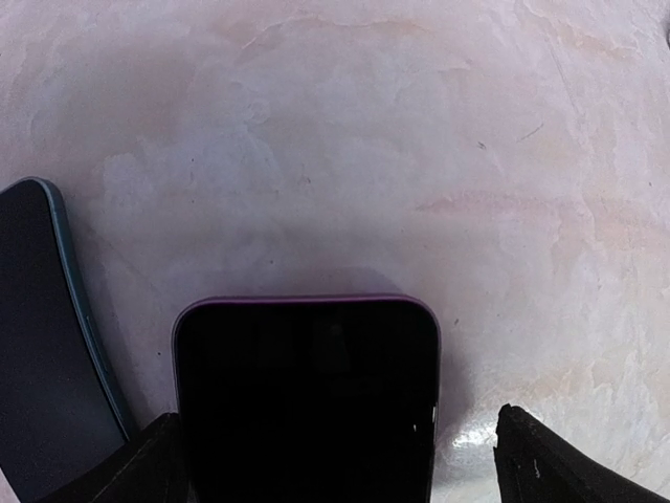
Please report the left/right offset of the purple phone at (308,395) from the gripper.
0.009 m to the left
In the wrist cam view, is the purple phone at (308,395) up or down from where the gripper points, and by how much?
0.012 m up
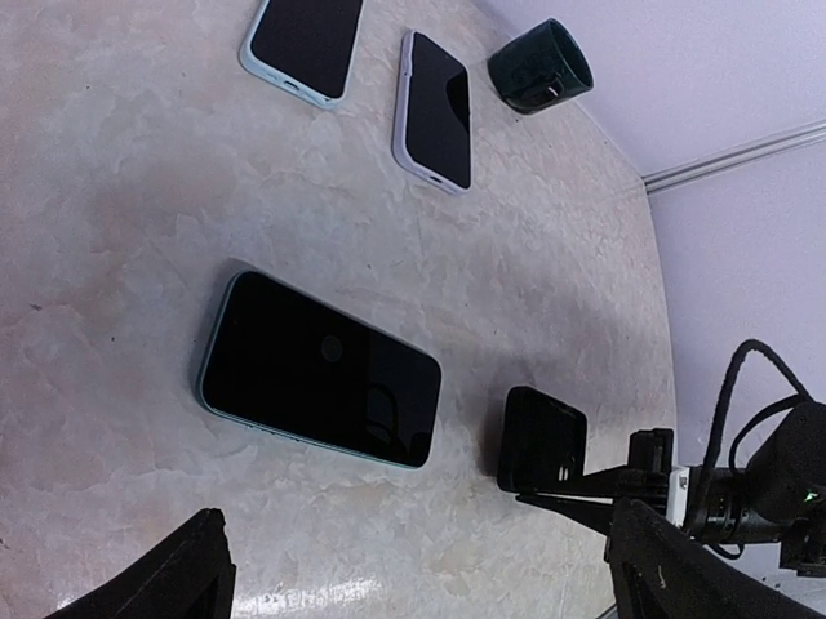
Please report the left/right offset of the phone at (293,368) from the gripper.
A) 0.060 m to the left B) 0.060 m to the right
A
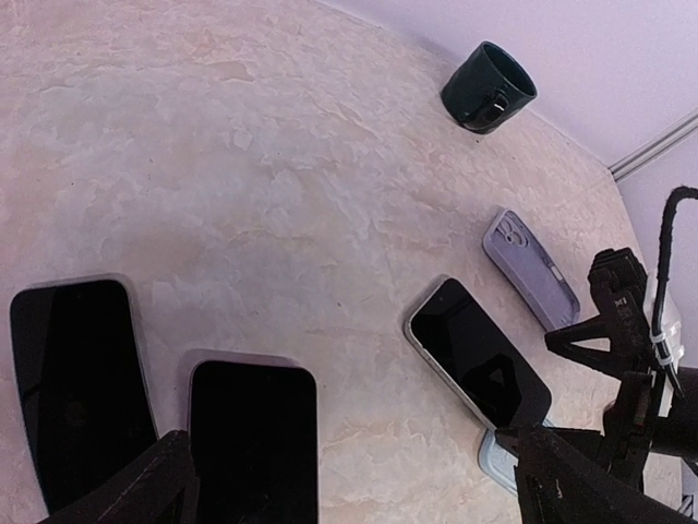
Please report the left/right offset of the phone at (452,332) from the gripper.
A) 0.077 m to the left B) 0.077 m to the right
B
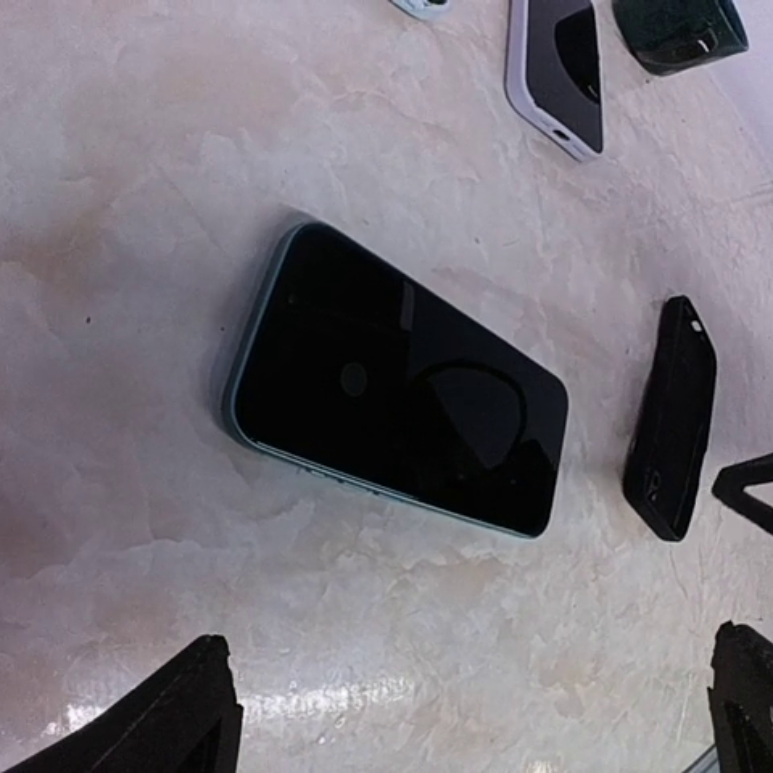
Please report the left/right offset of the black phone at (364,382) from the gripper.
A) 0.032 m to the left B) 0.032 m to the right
A
